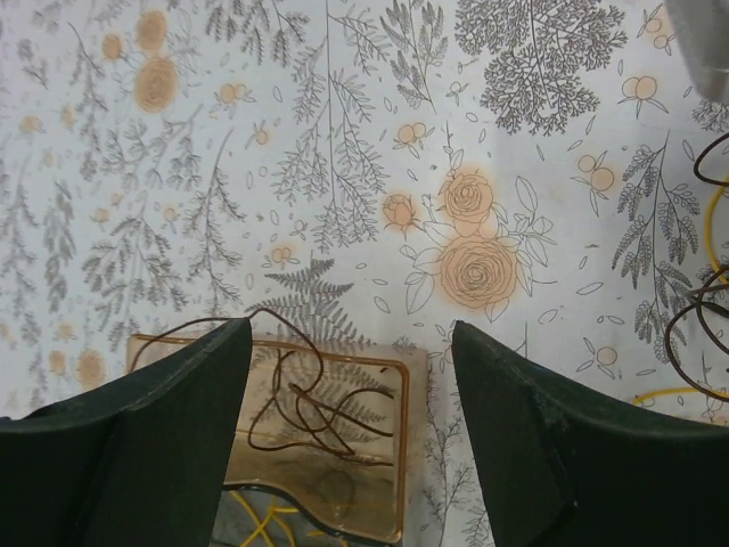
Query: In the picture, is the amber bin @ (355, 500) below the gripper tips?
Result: yes
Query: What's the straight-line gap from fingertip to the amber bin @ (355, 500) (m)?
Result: approx 0.140m
